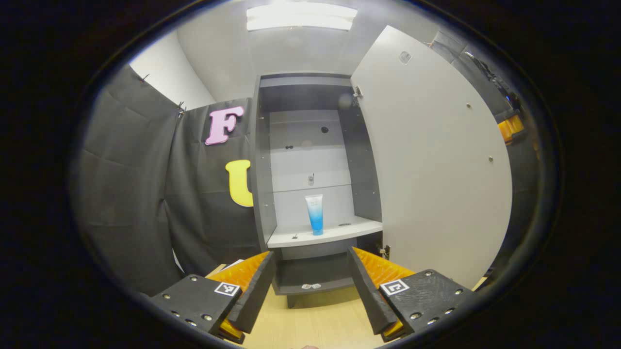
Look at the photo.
### From the camera's point of view, is the cabinet door at [432, 160] more than 9.5 cm away? Reply YES or NO.
YES.

### Check whether the distance from the camera to the point at [302, 225] exceeds 35 cm. Reply YES or NO.
YES.

### Under 100 cm from the camera, the point at [289, 183]? Reply YES or NO.
YES.

### How far into the scene is the point at [192, 113], counting from the camera? No need to be exact.
About 92 cm.

### I need the actual distance from the point at [210, 254] to the cabinet door at [432, 160], not the on-screen one. No need to be exact.
About 119 cm.

### How far away does the point at [225, 102] sit from the point where this was shot? No need to be exact.
About 101 cm.

### distance the point at [194, 265] and the point at [225, 102]
No need to be exact.
About 145 cm.

